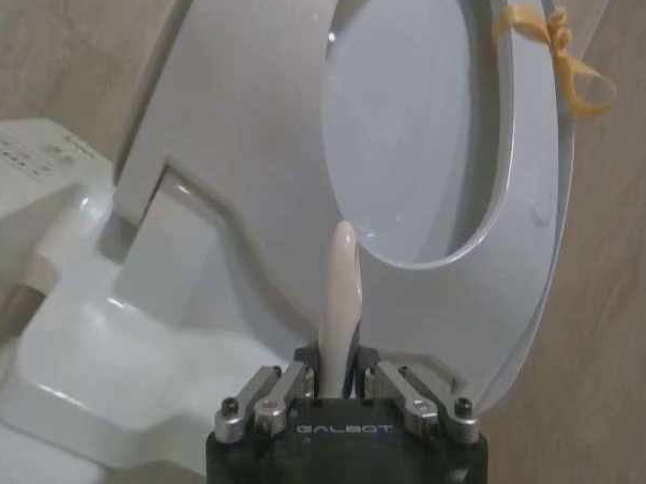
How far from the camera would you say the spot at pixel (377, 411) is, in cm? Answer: 13.3 centimetres
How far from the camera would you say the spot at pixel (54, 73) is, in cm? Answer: 46.3 centimetres
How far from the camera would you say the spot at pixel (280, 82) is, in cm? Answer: 23.2 centimetres
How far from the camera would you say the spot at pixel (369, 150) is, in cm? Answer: 34.1 centimetres
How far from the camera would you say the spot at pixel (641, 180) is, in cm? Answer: 63.5 centimetres
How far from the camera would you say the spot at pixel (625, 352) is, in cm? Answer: 54.3 centimetres
